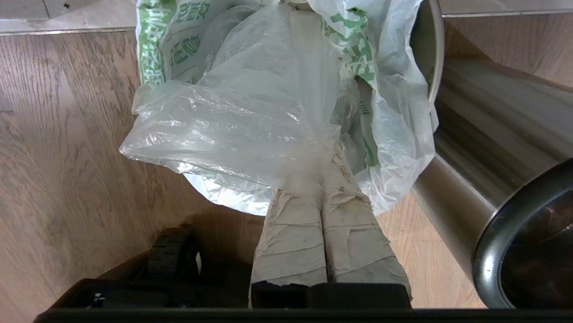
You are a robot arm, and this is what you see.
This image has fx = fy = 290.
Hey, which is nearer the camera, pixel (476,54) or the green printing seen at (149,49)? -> The green printing seen at (149,49).
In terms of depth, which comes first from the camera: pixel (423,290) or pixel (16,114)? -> Pixel (16,114).
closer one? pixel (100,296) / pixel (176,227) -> Pixel (100,296).
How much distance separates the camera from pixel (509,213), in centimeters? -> Around 22.4 centimetres.
